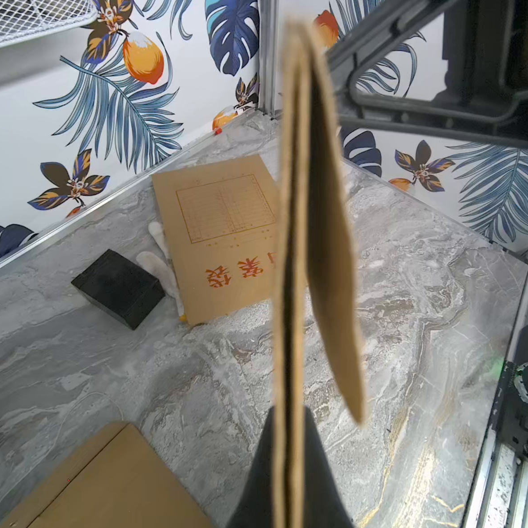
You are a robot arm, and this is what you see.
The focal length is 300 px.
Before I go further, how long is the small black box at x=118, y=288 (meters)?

0.107 m

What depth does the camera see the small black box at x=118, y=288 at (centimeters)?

43.0 cm

